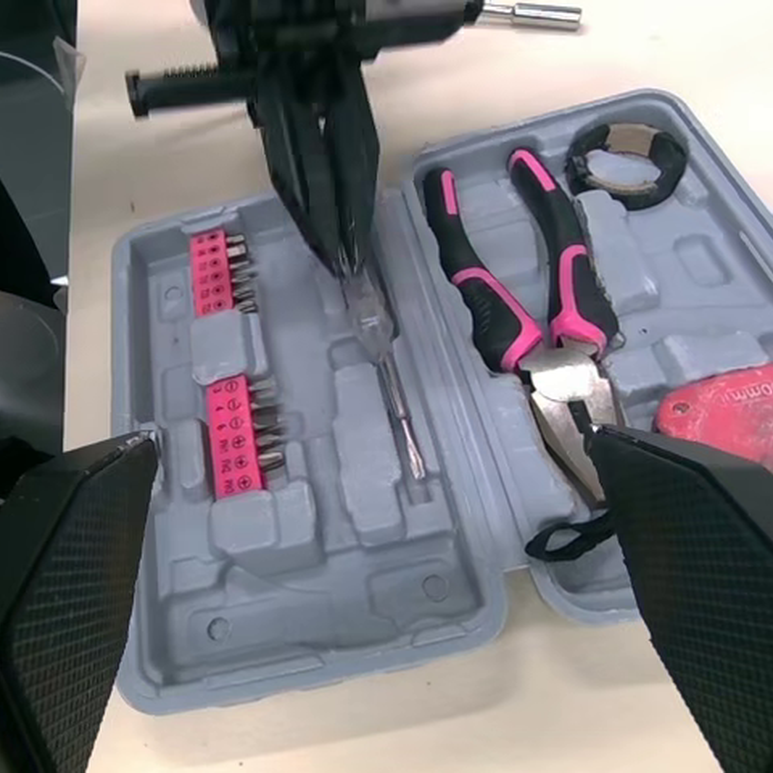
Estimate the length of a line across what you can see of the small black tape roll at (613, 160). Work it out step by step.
Actual size ≈ 4.4 cm
Edge pixels: (571, 148), (679, 179)
Size in the image = √((679 - 571)² + (179 - 148)²) = 112 px
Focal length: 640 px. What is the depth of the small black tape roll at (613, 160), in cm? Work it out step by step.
Depth = focal length × actual size / size in the image = 640 × 4.4 / 112 = 25.1 cm
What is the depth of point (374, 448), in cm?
21.4
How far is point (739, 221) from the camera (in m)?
0.229
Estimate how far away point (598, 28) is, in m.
0.323
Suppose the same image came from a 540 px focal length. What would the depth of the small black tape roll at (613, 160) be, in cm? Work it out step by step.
Depth = focal length × actual size / size in the image = 540 × 4.4 / 112 = 21.2 cm
